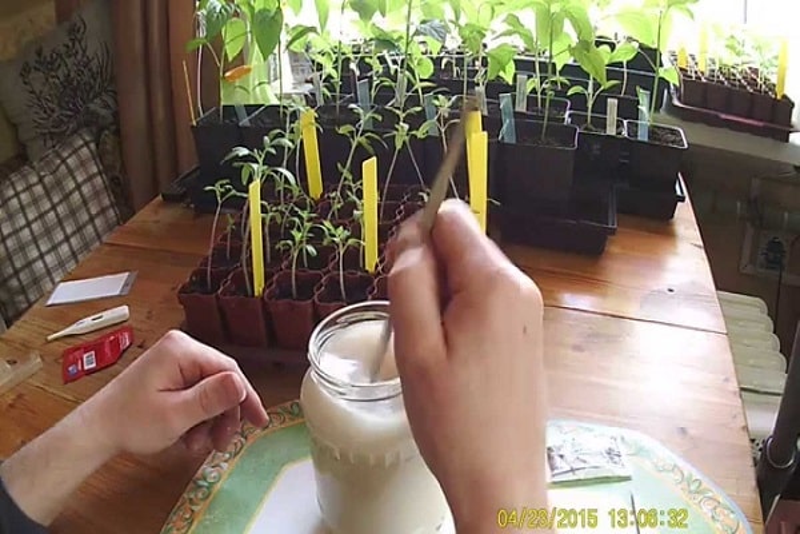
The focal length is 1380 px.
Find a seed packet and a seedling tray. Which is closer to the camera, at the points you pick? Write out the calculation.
Seed packet: at (586, 458), depth ≈ 132.5 cm
Seedling tray: at (728, 120), depth ≈ 221.6 cm
Compare the depths: 132.5 < 221.6
Answer: seed packet
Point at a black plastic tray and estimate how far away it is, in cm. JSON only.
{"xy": [567, 223], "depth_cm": 165.0}
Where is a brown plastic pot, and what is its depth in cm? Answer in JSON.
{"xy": [203, 306], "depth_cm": 145.2}
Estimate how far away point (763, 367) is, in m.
1.93
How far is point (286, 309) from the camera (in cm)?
142.7
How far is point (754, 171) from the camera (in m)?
2.23
